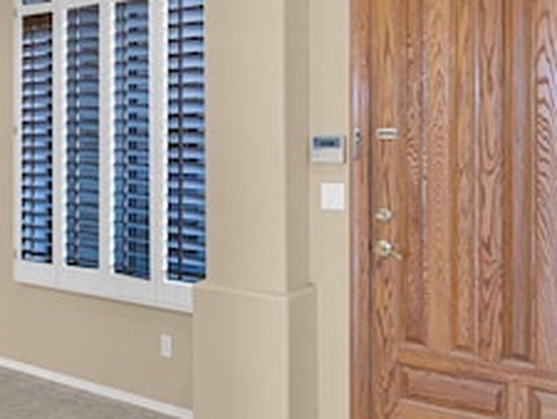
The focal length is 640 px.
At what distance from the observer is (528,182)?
239 centimetres

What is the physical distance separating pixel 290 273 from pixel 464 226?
75cm

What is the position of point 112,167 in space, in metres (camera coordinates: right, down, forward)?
(-0.94, -0.26, 3.68)

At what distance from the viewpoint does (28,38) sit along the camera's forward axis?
4.00 meters

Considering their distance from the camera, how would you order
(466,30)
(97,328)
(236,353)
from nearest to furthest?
(466,30)
(236,353)
(97,328)

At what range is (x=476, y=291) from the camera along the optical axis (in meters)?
2.56

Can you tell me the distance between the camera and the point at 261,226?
2.79 m

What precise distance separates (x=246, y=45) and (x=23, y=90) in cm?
199

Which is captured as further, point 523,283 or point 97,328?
point 97,328

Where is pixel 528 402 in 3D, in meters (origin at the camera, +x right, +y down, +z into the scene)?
(0.94, 0.71, 2.49)

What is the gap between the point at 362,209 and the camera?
2.75 m

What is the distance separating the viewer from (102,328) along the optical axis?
3850mm

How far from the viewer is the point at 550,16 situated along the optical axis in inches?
88.9

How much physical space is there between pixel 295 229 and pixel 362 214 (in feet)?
0.97

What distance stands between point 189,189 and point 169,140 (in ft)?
0.95

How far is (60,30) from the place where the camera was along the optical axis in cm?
382

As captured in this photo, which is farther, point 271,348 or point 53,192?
point 53,192

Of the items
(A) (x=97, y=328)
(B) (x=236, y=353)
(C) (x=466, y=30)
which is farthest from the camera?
(A) (x=97, y=328)

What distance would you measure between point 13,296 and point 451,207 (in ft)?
9.71

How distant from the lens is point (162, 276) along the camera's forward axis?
11.6 feet

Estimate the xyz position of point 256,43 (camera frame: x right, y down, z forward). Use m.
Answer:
(-0.09, -0.72, 2.69)

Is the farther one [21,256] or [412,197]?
[21,256]

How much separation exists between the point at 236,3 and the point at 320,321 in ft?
4.75
